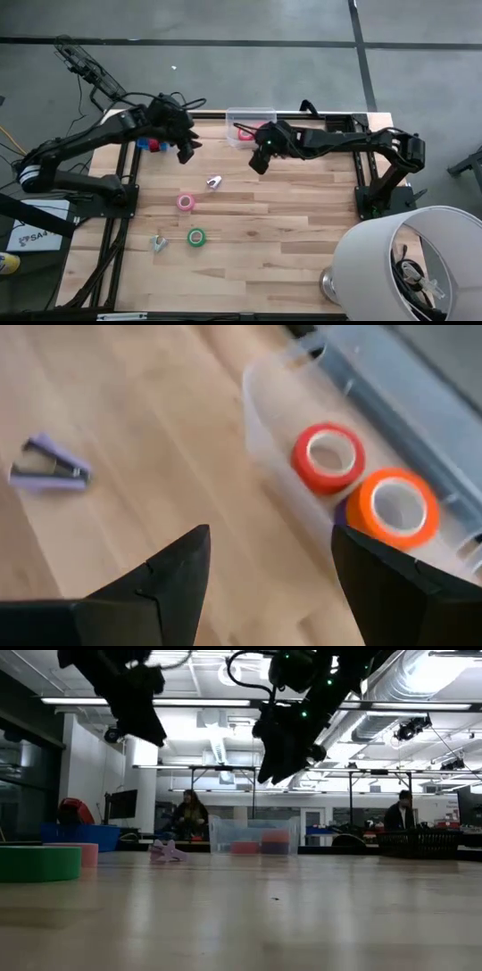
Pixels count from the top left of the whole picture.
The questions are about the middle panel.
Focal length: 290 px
Compare the purple staple remover at 70,469 and the red tape roll at 328,457: which is nearer the fingertips?

the red tape roll

Determine the axial distance between the fingertips and the orange tape roll at 393,507.

approx. 10.4cm

Based on this wrist cam shot, is the orange tape roll at 393,507 left of where the TCP is now? Return a boolean.

false

